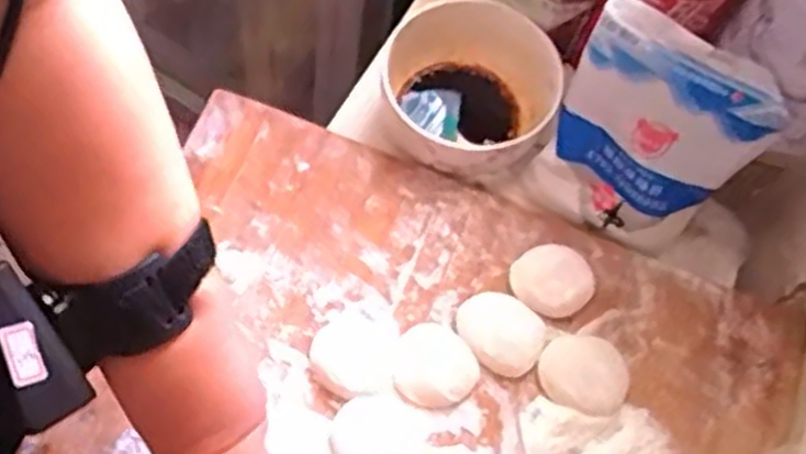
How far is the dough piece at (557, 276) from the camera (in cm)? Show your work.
Edges: (507, 281), (596, 281)
Real size ≈ 5.3 cm
Apparent size = 596 - 507 = 89 px
Focal length ≈ 830 px
Depth = focal length × real size / apparent size = 830 × 5.3 / 89 = 49.4 cm
